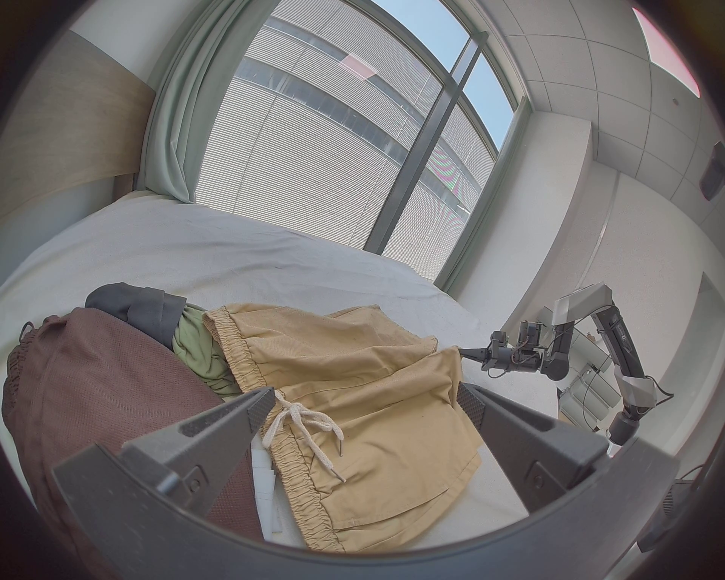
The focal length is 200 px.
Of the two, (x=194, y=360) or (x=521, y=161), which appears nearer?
(x=194, y=360)

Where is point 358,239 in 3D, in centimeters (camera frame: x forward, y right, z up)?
(154.6, -2.9, 41.0)

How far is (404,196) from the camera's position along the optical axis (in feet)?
4.54

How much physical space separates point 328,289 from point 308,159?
0.93 m

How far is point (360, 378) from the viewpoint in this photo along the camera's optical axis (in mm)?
285

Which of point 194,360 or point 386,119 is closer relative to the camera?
point 194,360

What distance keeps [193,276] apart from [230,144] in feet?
2.94

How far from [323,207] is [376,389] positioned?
122.7cm

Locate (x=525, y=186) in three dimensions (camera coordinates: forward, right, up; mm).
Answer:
(1529, 1727, 1101)

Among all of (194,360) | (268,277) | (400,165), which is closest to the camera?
(194,360)

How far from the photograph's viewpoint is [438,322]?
75.2cm

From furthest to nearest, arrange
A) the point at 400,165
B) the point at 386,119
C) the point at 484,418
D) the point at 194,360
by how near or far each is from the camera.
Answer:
the point at 400,165 → the point at 386,119 → the point at 194,360 → the point at 484,418

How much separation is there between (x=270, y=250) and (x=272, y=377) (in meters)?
0.53

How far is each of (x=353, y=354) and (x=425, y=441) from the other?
6.95 inches

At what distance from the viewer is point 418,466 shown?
0.657 ft

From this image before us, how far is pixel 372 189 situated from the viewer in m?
1.37

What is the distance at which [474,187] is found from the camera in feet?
5.98

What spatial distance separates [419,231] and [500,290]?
41.65 inches

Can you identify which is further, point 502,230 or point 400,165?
point 502,230

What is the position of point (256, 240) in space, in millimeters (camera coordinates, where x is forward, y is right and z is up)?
(661, -392, 185)

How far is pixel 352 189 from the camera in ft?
4.21

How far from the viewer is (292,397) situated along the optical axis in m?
0.21

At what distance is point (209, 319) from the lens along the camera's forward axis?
212 mm
